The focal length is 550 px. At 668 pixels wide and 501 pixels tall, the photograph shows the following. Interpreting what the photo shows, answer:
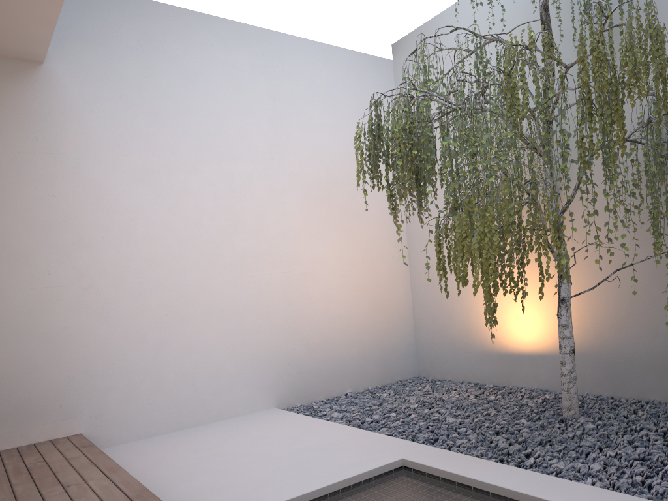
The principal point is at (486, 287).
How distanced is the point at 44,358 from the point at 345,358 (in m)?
2.17

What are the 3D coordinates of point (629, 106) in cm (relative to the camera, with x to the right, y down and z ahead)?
(93, -122, 369)

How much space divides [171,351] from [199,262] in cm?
70

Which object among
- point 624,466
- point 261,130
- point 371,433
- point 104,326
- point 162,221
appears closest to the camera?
point 624,466

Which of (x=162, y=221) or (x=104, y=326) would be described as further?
(x=162, y=221)

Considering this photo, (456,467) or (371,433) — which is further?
(371,433)

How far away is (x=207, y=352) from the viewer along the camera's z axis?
13.9 feet

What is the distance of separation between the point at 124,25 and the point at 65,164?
1.11 metres

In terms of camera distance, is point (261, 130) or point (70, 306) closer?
point (70, 306)

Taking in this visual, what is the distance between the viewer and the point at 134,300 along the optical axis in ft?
12.8

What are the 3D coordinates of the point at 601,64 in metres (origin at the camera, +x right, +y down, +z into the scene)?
(0.48, -0.99, 2.44)

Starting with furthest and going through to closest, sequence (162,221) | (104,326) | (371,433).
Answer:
(162,221) > (104,326) > (371,433)

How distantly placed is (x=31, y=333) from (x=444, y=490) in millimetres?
2972

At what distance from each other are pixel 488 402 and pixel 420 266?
1826mm

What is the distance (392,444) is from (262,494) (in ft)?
2.59

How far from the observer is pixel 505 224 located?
97.3 inches

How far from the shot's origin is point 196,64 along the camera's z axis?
4.26 metres

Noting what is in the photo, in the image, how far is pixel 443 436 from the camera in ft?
10.9

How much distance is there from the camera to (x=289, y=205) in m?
4.73

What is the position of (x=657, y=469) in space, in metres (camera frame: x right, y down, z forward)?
(0.78, 0.83, 2.49)

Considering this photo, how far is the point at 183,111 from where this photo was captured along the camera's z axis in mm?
4182

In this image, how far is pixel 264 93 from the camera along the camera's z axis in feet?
15.2

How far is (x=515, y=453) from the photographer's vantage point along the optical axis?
2.93m
